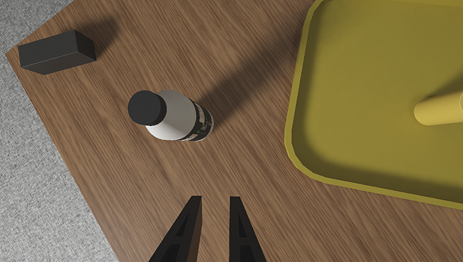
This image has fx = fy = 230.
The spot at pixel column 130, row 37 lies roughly 370 mm from the fingertips.
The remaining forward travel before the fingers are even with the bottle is 123 mm.
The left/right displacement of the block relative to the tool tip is 258 mm to the left.
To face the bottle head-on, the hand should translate 50 mm to the left and 9 mm up.
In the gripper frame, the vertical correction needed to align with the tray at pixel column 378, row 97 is 3 mm up.
